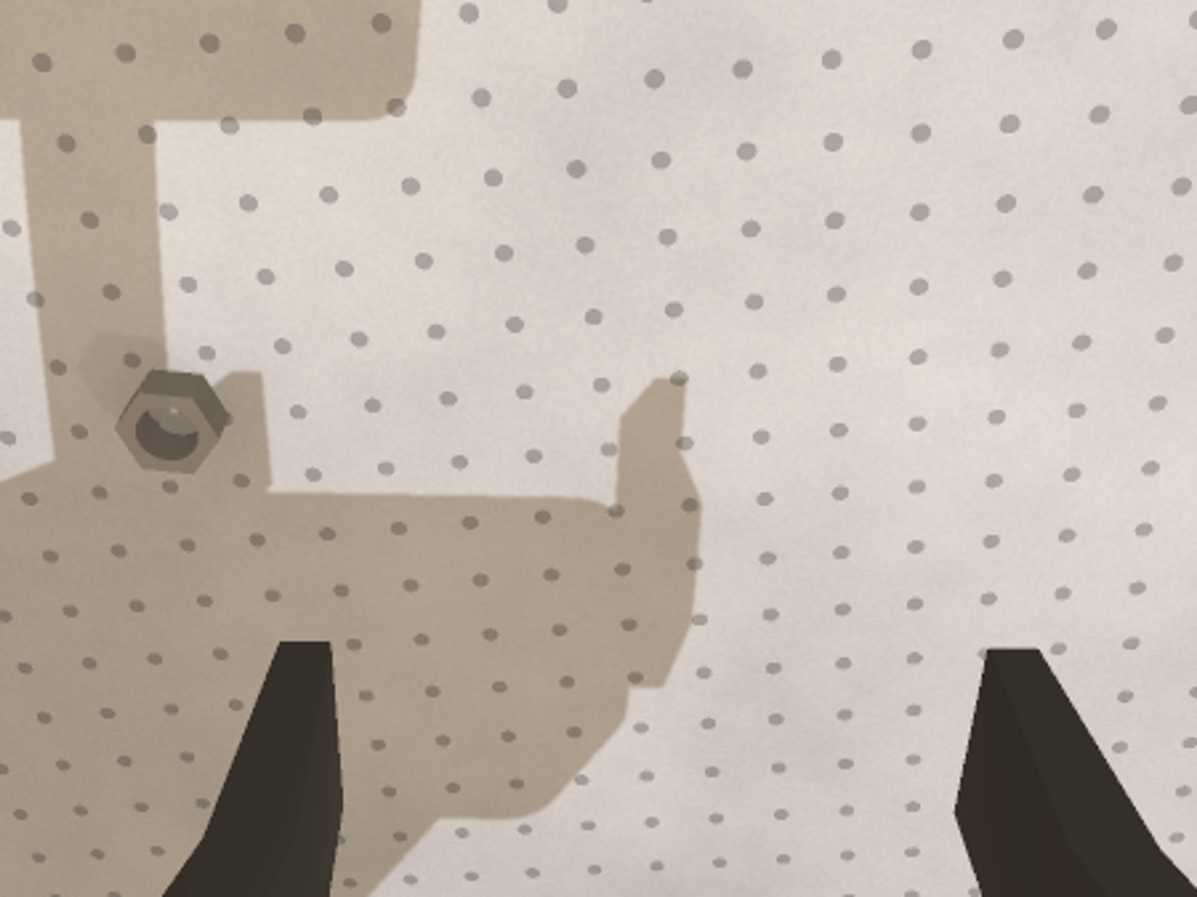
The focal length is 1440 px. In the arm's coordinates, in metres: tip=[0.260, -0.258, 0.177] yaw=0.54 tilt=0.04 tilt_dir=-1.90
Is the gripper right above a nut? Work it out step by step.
Nut: at (163, 443)
Where the gripper would land: (625, 256)
Offset right in the picture ≈ -0.066 m
Offset up in the picture ≈ -0.030 m
Picture right, in the arm's axes = (cos(yaw), sin(yaw)) = (cos(0.54), sin(0.54)) = (0.858, 0.514)
Picture up, in the arm's axes = (-sin(yaw), cos(yaw)) = (-0.514, 0.858)
Move = offset right * picture right + offset up * picture up = -0.066 * (0.858, 0.514) + (-0.030) * (-0.514, 0.858) = (-0.041, -0.060) m
New position = tip + move = (0.260, -0.258) + (-0.041, -0.060) = (0.219, -0.318) m
Distance to move = sqrt((-0.041)^2 + (-0.060)^2) = 0.073 m
Lined up (within 0.02 m)? 0.073 >= 0.02, so no
